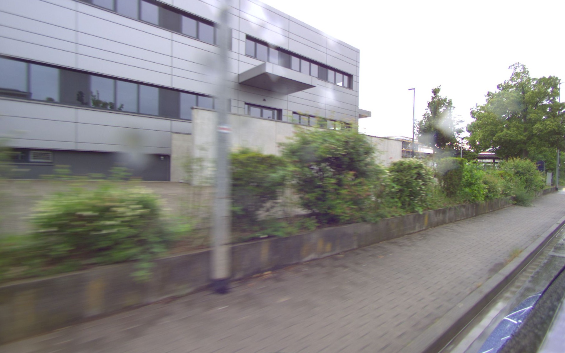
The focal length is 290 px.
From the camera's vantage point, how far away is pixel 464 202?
29.3 feet

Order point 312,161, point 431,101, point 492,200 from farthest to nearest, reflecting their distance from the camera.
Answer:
1. point 431,101
2. point 492,200
3. point 312,161

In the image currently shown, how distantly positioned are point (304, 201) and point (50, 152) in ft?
40.4

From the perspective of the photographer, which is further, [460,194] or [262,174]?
[460,194]

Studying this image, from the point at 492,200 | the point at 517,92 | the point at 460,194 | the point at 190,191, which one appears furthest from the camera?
the point at 517,92

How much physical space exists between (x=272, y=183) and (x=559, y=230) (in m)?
8.63

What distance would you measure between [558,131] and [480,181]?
77.2ft

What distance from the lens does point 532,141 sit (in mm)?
26590

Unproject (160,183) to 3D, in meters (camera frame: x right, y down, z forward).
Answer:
(-1.37, 0.12, 3.38)

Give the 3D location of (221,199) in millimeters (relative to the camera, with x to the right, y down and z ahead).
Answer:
(-746, 324, 3804)

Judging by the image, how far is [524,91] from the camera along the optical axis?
93.0 ft

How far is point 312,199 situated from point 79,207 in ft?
10.9

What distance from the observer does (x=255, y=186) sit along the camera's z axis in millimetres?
3779

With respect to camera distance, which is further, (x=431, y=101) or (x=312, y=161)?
(x=431, y=101)

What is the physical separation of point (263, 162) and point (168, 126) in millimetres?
12331

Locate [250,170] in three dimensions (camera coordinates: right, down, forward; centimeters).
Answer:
(-36, -4, 377)

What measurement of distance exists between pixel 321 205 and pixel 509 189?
12.5 metres

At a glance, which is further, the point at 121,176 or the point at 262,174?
the point at 262,174

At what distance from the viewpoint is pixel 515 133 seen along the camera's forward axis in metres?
26.4

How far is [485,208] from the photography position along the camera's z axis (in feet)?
33.9

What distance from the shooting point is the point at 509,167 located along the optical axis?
525 inches

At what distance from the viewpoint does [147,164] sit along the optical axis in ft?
47.4

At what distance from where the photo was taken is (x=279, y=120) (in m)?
15.9
